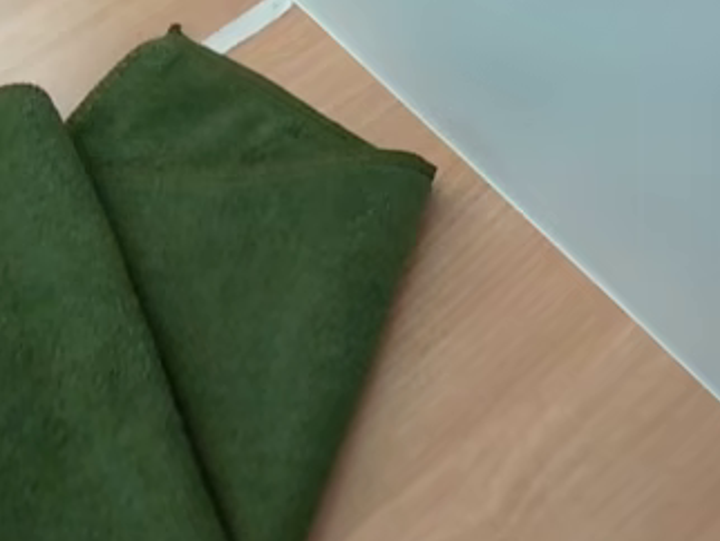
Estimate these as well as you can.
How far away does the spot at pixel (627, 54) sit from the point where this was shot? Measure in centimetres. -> Around 26.7 cm.
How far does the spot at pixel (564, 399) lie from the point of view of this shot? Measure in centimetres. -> About 30.8 cm.
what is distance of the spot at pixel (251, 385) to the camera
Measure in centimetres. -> Somewhere near 30.5 cm.
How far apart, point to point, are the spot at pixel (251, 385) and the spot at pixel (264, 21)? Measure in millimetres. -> Roughly 169 mm.
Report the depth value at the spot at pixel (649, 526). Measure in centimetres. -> I'd say 28.8 cm.
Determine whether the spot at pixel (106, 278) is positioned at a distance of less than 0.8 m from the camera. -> yep
